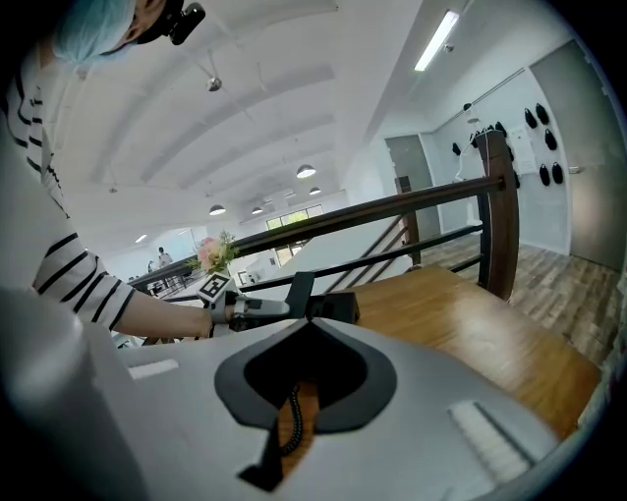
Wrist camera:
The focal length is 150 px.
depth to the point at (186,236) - 5.4 m
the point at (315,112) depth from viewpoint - 3.2 m
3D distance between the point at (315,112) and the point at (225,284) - 4.9 m
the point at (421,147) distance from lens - 2.8 m
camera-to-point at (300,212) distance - 6.7 m
